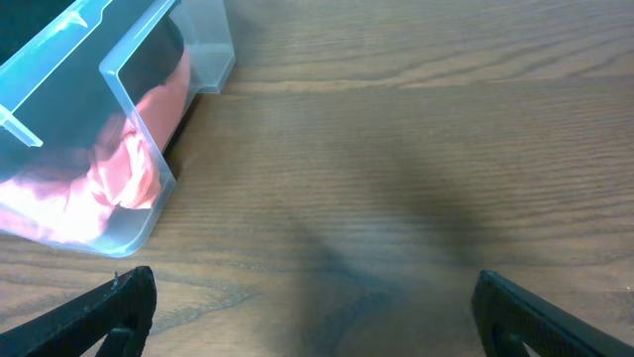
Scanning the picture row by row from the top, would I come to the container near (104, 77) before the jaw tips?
yes

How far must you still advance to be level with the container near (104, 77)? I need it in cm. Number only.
11.7

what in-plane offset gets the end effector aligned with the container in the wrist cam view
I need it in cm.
left: 12.1 / up: 4.7

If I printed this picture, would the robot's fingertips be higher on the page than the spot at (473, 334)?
yes

